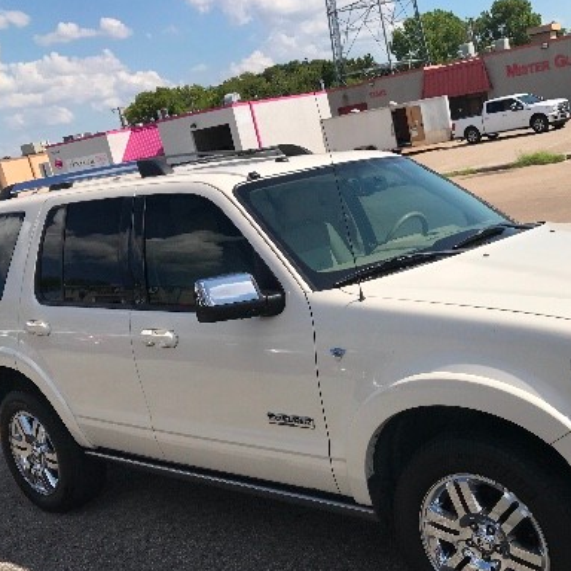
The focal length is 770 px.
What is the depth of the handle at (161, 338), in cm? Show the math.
Edge pixels: (140, 336), (178, 340)
Physical span ≈ 16.4 cm
Span in pixels = √((178 − 140)² + (340 − 336)²) = 38 px
Distance from the camera = focal length × physical span / span in pixels = 770 × 16.4 / 38 = 332.3 cm
